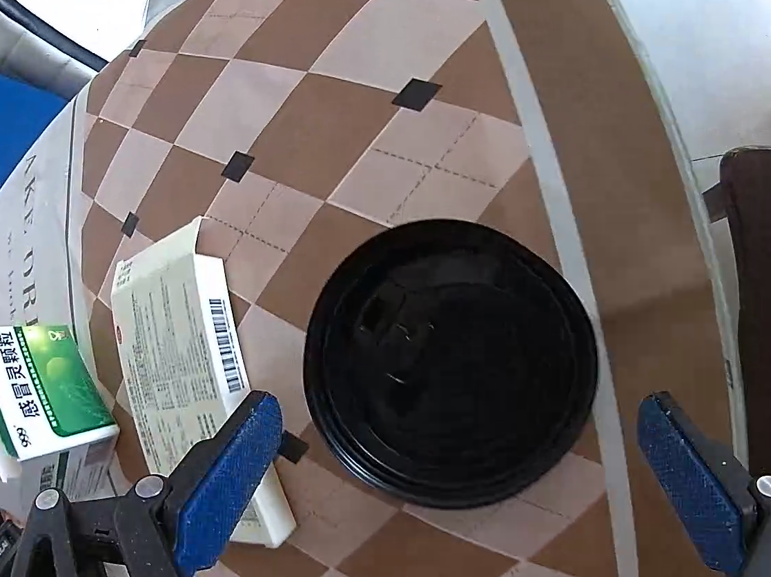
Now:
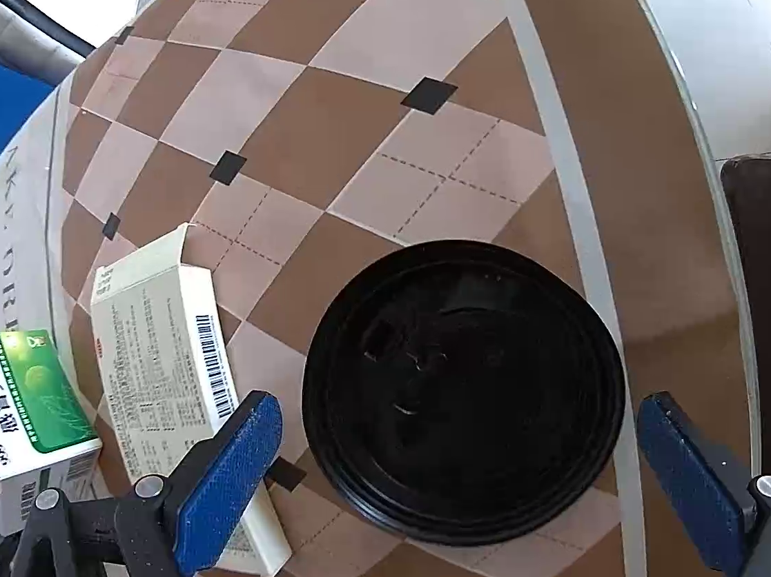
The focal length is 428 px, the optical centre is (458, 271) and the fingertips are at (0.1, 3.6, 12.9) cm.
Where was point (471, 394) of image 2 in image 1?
[457, 362]
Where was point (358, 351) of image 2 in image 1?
[354, 326]
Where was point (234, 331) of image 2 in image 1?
[244, 314]
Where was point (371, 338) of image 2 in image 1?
[366, 313]
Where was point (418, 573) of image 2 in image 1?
[415, 542]
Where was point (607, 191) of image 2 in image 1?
[581, 175]
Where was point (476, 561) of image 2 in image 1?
[469, 529]
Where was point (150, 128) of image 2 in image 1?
[165, 133]
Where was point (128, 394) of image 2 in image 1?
[145, 376]
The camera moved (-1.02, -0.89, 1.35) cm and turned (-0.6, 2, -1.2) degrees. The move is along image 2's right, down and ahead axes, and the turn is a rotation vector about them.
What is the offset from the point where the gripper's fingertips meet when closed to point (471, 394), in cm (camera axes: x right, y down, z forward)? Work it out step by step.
Match in image 1: (457, 362)
Lens distortion: small
With the camera's turn undone = (457, 362) rotated by (0.6, -2, 1.2) degrees = (440, 357)
Shift in y = 357 − 394 = -37 px
Pixels from centre = 357 − 271 = 86 px
Depth = (focal length × move down − pixels from centre × move ahead) ÷ shift = (428 × (-0.89) − 86 × 1.35) ÷ (-37) = (-380.92 − 116.1) ÷ (-37) = -497.02 ÷ (-37) = 13.4 cm
Right of the camera = (x − centre x) × depth ÷ focal length = (471 − 458) × 13.4 ÷ 428 = 0.4 cm
Down from the camera = (y − centre y) × depth ÷ focal length = (394 − 271) × 13.4 ÷ 428 = 3.9 cm
Offset = (right, down, depth) − fingertips = (0.4, 3.9, 13.4) − (0.1, 3.6, 12.9) = (0.3, 0.3, 0.5) cm
Between the fingers? yes
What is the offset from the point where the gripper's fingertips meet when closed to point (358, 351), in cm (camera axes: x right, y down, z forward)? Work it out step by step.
Match in image 1: (354, 326)
Lens distortion: small
With the camera's turn undone = (354, 326) rotated by (0.6, -2, 1.2) degrees = (337, 320)
Shift in y = 320 − 351 = -31 px
Pixels from centre = 320 − 271 = 49 px
Depth = (focal length × move down − pixels from centre × move ahead) ÷ shift = (428 × (-0.89) − 49 × 1.35) ÷ (-31) = (-380.92 − 66.15) ÷ (-31) = -447.07 ÷ (-31) = 14.4 cm
Right of the camera ≈ -3.5 cm
Down from the camera ≈ 2.8 cm
Offset = (right, down, depth) − fingertips = (-3.5, 2.8, 14.4) − (0.1, 3.6, 12.9) = (-3.6, -0.8, 1.5) cm
Between the fingers? no
